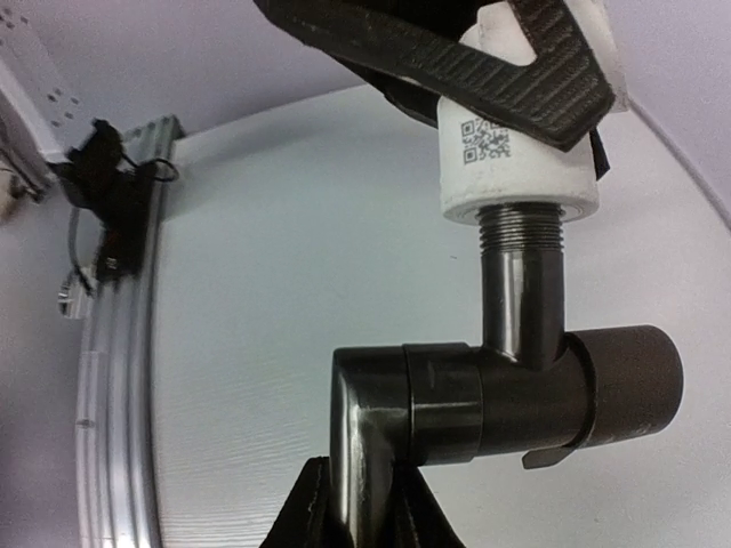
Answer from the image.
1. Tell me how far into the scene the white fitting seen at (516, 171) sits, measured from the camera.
7.0 cm
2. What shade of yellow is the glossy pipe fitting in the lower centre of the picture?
It is black, not yellow.
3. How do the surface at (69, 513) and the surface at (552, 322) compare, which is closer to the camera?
the surface at (552, 322)
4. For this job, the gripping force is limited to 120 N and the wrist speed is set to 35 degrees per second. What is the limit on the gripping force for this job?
The gripping force is limited to 120 N.
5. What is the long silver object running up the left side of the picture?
It is a grooved metal rail.
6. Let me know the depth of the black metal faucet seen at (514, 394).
7.2 cm
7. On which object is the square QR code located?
On the white cylindrical piece.
